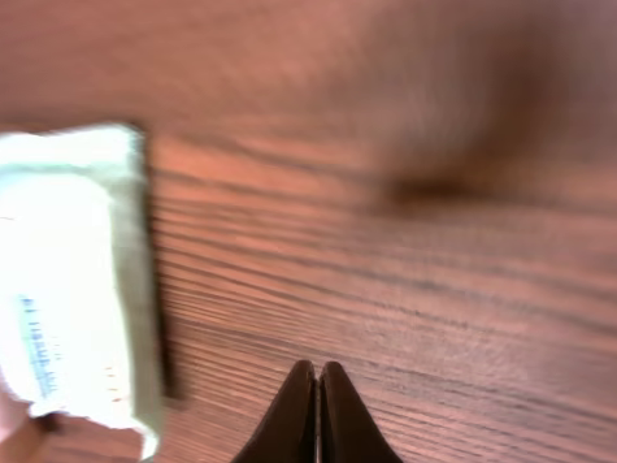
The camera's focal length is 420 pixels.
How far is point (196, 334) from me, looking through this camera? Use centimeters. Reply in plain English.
The z-distance from the camera to point (196, 334) is 16.9 centimetres.
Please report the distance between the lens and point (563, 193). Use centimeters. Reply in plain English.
Along the camera's viewing axis, point (563, 193) is 10.2 centimetres out.
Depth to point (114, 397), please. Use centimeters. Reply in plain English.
The estimated depth of point (114, 397) from the camera is 15.5 centimetres.
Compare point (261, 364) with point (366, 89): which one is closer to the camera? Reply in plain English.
Of the two, point (261, 364) and point (366, 89), the one nearest the camera is point (366, 89).
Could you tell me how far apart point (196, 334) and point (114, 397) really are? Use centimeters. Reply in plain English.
The Euclidean distance from point (196, 334) to point (114, 397) measures 3.6 centimetres.
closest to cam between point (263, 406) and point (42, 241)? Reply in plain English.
Measured from the camera, the closer of point (263, 406) and point (42, 241) is point (42, 241).
